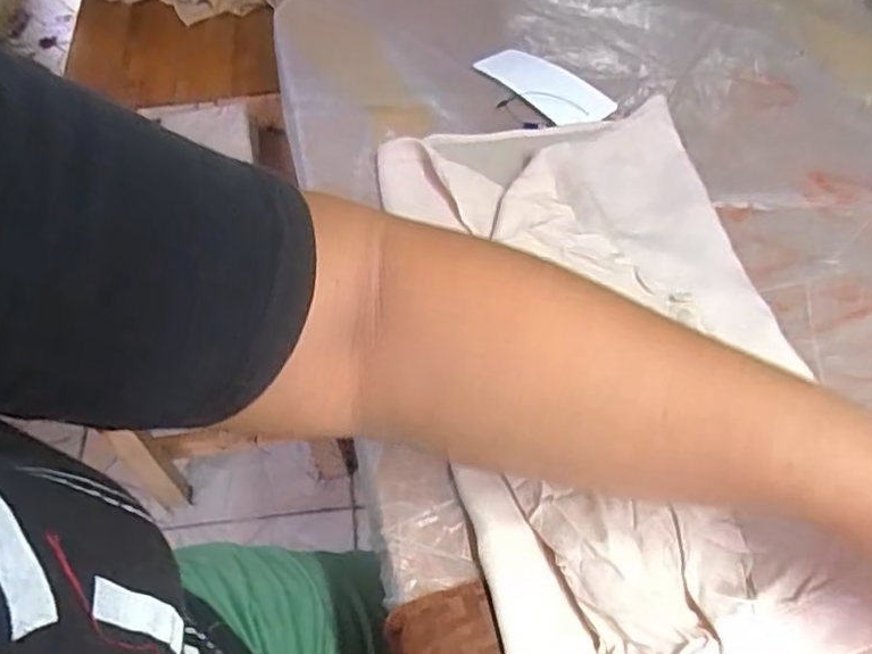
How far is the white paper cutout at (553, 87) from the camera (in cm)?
52.9
